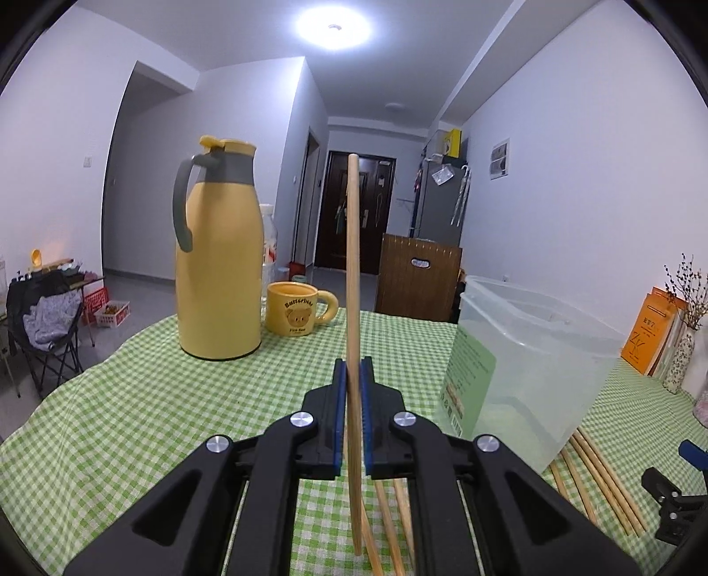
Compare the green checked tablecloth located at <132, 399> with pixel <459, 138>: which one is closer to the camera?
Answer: The green checked tablecloth located at <132, 399>.
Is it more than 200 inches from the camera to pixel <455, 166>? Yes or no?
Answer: No.
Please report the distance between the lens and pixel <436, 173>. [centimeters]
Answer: About 275.8 centimeters.
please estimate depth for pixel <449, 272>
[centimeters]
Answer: About 124.5 centimeters.
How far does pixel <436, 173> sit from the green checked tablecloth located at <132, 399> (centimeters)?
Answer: About 320.8 centimeters.
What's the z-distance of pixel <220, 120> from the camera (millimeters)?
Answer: About 2237 millimeters.
